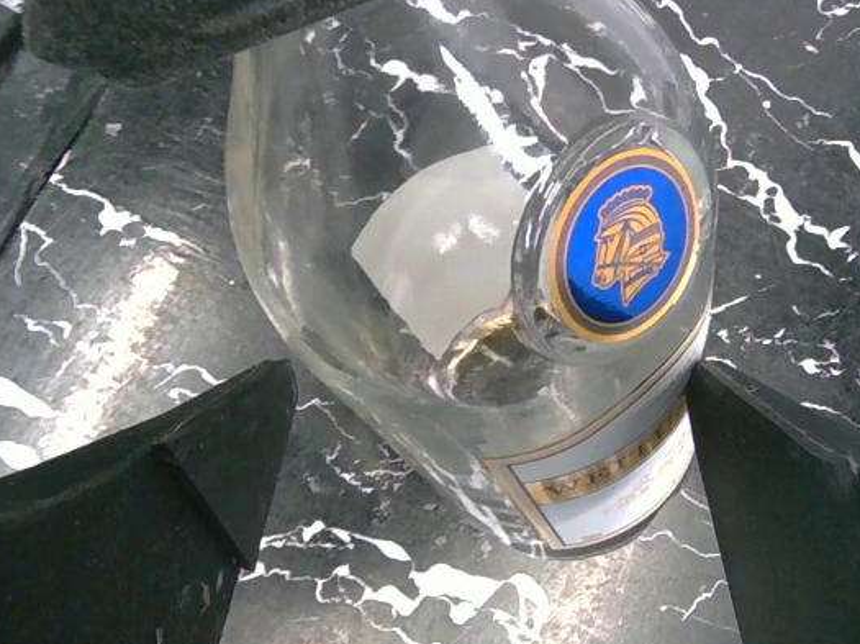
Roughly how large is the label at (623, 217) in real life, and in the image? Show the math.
Real size ≈ 2.9 cm
Edge pixels: (623, 151), (623, 340)
Size in pixels = 340 - 151 = 189 px
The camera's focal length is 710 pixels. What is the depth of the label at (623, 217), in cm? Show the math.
Depth = focal length * real size / size in pixels = 710 * 2.9 / 189 = 10.9 cm
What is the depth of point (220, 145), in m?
0.244
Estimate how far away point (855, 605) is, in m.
0.079
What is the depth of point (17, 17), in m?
0.237
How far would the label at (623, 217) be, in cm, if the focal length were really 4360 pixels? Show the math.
Depth = focal length * real size / size in pixels = 4360 * 2.9 / 189 = 66.9 cm
